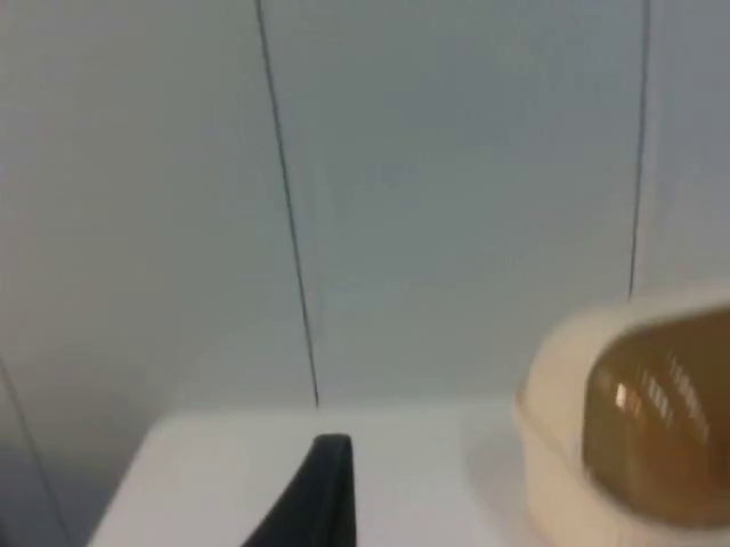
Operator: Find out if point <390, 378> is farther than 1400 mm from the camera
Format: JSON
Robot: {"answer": false}
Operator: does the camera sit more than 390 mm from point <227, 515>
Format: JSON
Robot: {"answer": true}
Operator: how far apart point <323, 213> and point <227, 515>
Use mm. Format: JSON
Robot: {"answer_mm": 349}
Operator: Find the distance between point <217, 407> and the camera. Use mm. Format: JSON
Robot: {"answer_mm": 908}
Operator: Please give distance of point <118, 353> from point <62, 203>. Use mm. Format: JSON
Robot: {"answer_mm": 198}
